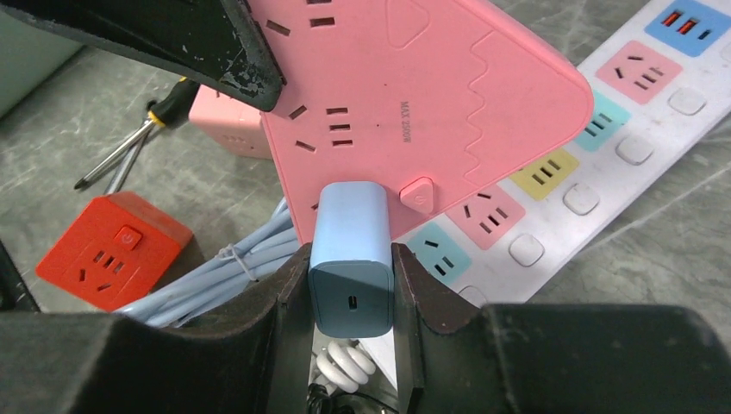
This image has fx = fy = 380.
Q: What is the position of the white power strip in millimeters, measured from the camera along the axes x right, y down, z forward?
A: [76, 18, 208]
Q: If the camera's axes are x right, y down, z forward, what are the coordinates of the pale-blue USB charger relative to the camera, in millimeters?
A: [-6, 16, 112]
